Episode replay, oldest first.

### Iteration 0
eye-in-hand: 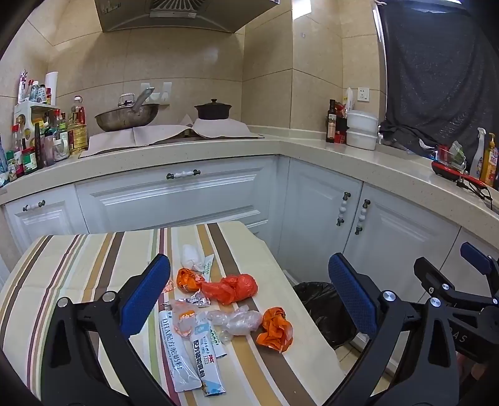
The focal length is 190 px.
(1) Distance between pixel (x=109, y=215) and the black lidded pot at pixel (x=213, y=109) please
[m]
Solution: Around 0.652 m.
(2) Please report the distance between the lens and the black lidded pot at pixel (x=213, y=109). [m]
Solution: Around 0.841 m.
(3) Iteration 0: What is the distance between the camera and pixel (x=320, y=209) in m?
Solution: Around 0.689 m.
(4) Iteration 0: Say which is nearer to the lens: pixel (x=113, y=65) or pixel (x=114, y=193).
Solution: Pixel (x=114, y=193).

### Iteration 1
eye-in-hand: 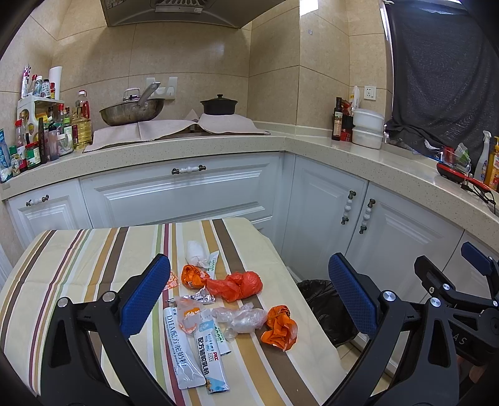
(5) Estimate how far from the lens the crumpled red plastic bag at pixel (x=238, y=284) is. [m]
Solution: Around 0.312 m.
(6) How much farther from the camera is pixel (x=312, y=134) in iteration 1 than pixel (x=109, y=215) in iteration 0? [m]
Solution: 0.392 m.
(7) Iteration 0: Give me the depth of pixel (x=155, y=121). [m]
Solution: Around 0.976 m.

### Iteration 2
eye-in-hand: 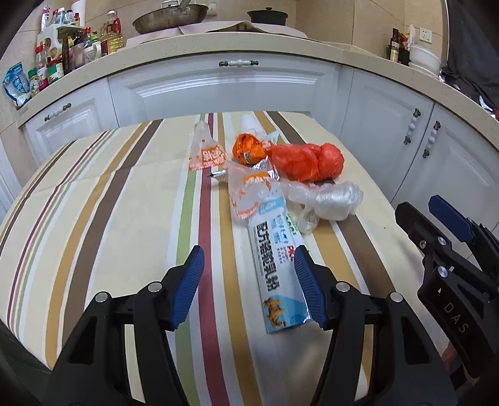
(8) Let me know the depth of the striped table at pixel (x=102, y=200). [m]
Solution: Around 0.209 m.
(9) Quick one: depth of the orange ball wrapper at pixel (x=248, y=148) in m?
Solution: Around 0.239 m.

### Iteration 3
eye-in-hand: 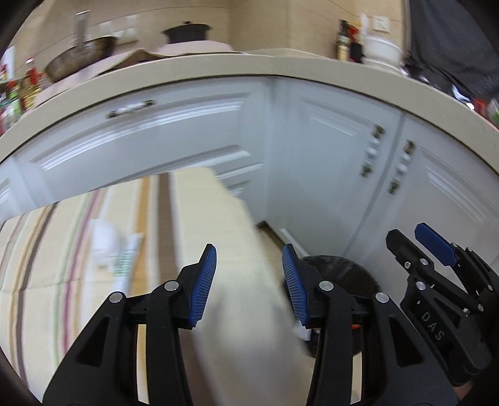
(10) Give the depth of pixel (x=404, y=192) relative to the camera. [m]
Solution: Around 0.306 m.
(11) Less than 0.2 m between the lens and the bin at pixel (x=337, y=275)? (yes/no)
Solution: No.
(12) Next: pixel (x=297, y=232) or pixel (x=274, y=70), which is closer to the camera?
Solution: Pixel (x=274, y=70).
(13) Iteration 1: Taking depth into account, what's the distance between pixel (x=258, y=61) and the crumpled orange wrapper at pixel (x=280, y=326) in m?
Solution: Around 1.333 m.

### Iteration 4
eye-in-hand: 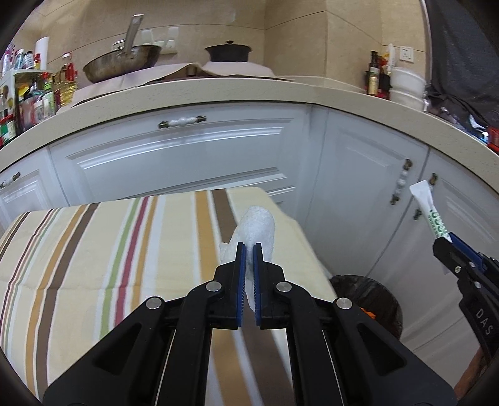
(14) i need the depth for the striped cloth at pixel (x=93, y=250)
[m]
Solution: Around 0.225 m.
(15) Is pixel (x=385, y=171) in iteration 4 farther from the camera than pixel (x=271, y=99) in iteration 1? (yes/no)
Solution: No.
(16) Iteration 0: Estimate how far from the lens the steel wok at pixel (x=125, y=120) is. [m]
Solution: Around 0.602 m.
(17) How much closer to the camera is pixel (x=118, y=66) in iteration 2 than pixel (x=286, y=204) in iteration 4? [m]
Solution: 0.434 m.
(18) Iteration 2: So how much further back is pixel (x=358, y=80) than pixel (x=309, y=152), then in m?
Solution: Around 0.311 m.
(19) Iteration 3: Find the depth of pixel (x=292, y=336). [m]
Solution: Around 0.141 m.
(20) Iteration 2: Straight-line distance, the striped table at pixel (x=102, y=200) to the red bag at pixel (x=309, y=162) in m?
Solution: Around 0.275 m.
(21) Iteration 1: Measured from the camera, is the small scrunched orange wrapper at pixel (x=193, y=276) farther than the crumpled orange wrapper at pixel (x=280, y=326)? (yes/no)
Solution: Yes.
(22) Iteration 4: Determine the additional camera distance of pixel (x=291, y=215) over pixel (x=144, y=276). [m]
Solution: Around 0.611 m.
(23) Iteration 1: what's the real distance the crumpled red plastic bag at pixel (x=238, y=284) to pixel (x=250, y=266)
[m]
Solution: Around 0.088 m.
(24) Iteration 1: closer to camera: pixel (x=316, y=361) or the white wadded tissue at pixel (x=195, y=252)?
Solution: Pixel (x=316, y=361).
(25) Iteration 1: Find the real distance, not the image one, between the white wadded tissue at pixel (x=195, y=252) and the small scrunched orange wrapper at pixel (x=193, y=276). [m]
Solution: Around 0.065 m.
